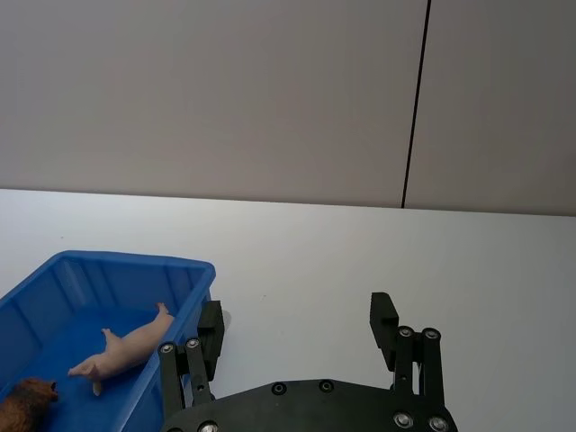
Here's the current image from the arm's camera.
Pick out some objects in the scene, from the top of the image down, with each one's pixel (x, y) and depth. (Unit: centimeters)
1. blue plastic bin: [53, 319]; 35.6 cm
2. pink toy pig: [120, 355]; 30.6 cm
3. brown toy animal: [24, 409]; 26.1 cm

